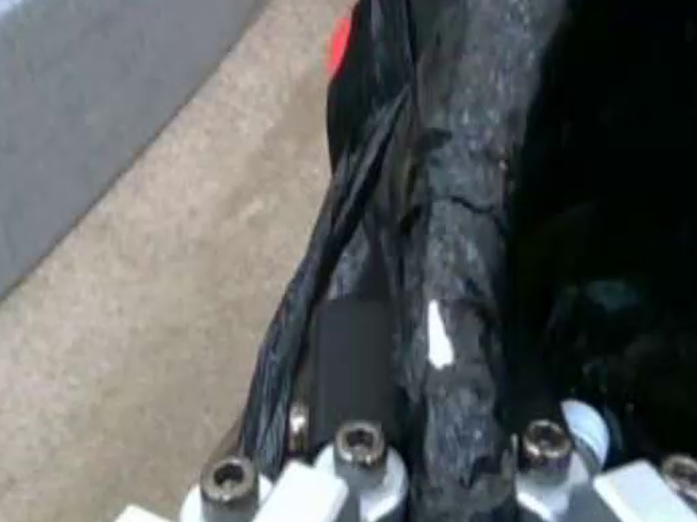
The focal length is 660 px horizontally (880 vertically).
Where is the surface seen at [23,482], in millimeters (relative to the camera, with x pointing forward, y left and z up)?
(447, 224, -115)

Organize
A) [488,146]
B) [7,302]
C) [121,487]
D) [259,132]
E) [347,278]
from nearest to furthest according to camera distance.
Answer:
[488,146], [347,278], [121,487], [7,302], [259,132]

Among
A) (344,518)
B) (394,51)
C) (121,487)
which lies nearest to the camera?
(344,518)

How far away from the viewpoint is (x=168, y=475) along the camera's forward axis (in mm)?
454

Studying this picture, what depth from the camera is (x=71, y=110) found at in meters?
0.506

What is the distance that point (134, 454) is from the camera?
1.513 ft

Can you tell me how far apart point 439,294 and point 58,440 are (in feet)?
1.429

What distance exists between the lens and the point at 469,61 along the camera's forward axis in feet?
0.365

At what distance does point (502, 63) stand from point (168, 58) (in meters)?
0.520

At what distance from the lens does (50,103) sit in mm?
485

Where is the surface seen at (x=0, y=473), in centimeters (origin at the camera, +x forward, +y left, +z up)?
(44.9, 24.2, -11.1)

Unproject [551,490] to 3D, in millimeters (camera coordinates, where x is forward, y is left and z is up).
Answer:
(93, -29, -25)

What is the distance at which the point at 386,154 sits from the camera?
0.461 feet

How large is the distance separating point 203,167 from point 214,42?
101mm

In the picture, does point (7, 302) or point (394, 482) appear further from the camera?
point (7, 302)

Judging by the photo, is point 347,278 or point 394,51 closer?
point 347,278

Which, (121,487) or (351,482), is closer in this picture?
(351,482)

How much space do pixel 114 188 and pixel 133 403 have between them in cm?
16.9

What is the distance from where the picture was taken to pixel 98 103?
52.6cm

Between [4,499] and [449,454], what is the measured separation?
0.440 meters

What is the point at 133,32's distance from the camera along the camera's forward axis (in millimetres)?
533

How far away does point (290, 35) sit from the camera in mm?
699

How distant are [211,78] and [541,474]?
1.992 feet
